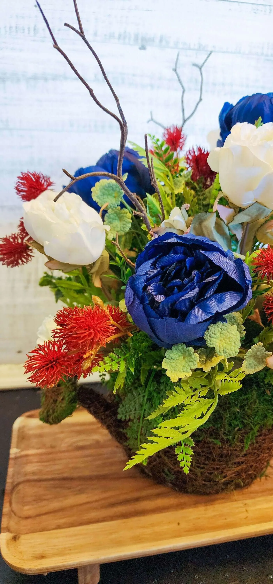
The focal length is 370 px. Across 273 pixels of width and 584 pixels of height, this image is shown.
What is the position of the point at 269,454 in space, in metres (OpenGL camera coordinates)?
(0.16, -0.19, -0.44)

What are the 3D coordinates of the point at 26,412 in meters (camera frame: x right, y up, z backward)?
(-0.19, -0.21, -0.64)

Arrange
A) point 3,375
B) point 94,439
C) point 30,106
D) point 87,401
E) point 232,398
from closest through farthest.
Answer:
point 232,398 → point 87,401 → point 94,439 → point 30,106 → point 3,375

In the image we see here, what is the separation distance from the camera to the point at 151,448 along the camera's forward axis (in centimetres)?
29

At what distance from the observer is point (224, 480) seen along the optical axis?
0.44 meters

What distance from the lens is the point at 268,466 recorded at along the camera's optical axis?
517mm

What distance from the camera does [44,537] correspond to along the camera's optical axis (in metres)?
0.43

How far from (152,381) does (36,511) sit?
25cm

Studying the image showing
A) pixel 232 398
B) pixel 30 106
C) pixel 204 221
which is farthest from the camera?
pixel 30 106

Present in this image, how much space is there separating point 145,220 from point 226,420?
0.22 m

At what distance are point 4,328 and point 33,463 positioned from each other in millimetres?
408

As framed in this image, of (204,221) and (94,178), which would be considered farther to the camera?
(94,178)

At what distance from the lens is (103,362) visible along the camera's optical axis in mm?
320

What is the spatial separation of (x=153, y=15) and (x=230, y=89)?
0.20m

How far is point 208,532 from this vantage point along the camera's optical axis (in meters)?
0.43

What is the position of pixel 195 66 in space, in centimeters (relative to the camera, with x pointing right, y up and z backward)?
(11, 43, -71)

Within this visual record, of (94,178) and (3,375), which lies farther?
(3,375)

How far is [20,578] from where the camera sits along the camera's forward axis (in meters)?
0.49

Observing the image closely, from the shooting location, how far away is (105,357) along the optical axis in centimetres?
32

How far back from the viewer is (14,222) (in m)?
0.75

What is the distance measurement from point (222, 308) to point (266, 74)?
0.71 m

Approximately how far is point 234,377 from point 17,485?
0.36 meters

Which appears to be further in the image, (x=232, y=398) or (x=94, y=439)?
(x=94, y=439)
